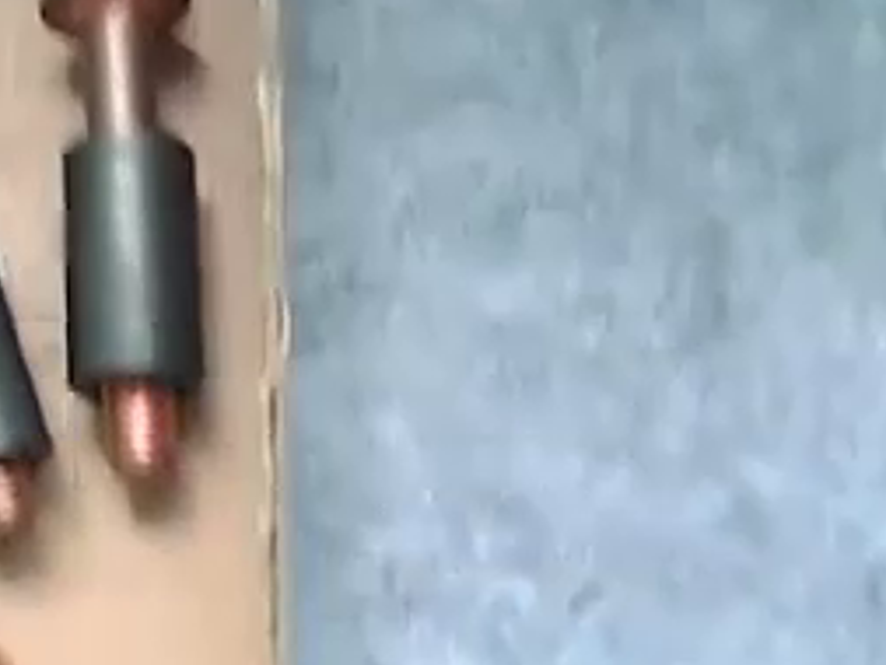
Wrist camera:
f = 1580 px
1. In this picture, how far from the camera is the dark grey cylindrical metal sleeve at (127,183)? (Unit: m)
~0.21 meters
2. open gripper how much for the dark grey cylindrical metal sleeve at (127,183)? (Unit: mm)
~17 millimeters
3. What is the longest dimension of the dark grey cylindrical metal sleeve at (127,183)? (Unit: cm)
~3 centimeters
